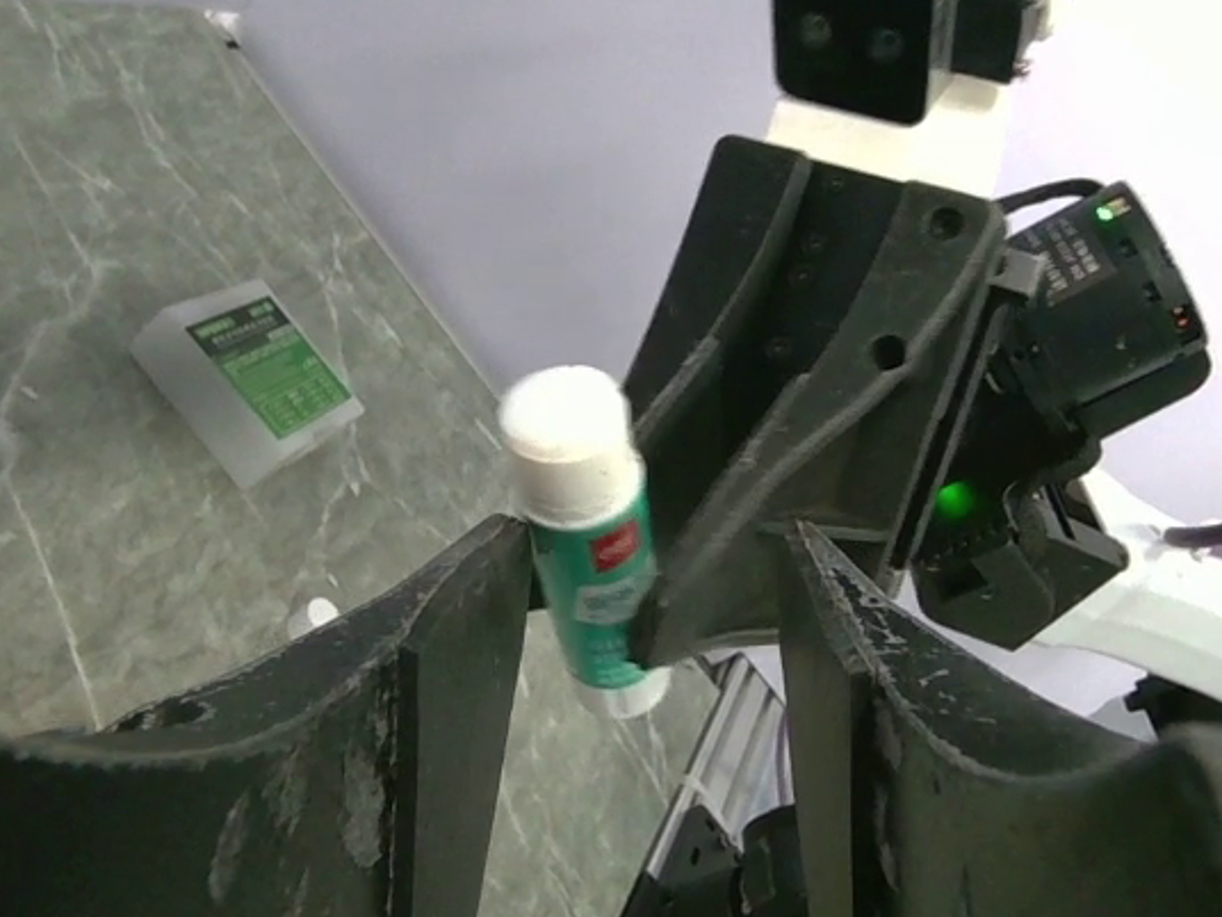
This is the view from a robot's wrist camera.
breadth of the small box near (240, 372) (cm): 10.7
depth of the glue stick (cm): 13.5
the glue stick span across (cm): 1.8
